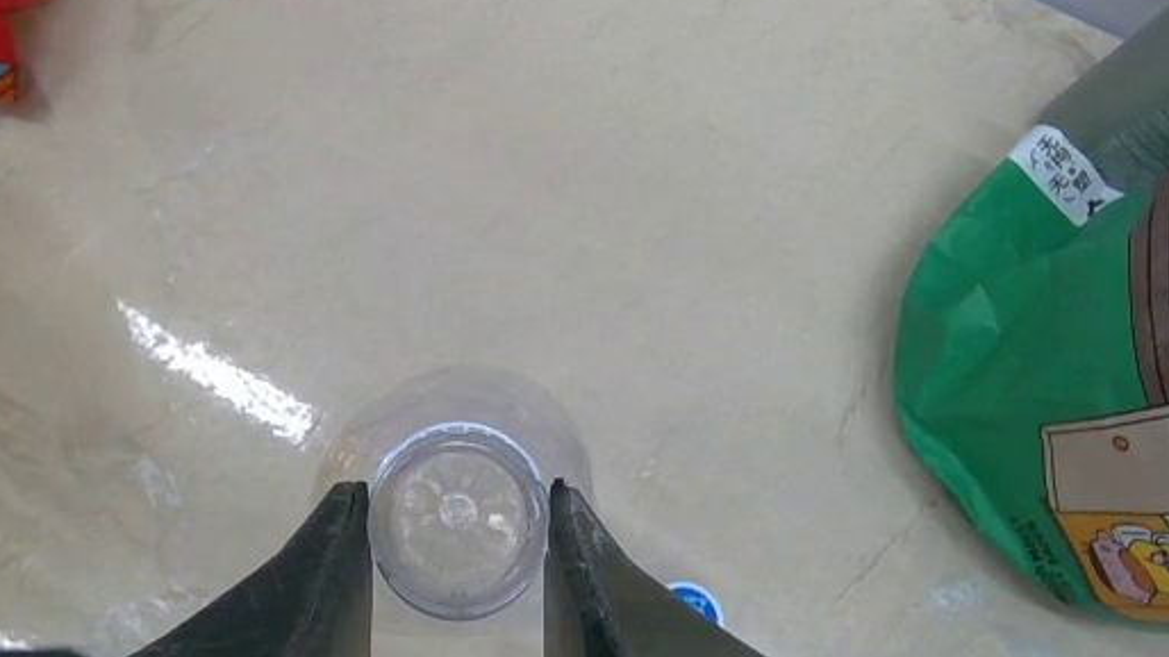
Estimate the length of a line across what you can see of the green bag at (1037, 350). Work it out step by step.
Real span ≈ 16.5 cm
Edge pixels: (1037, 128), (1037, 578)
Span in pixels = 578 - 128 = 450 px
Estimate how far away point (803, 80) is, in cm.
37.3
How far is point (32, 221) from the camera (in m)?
0.363
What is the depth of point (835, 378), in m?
0.350
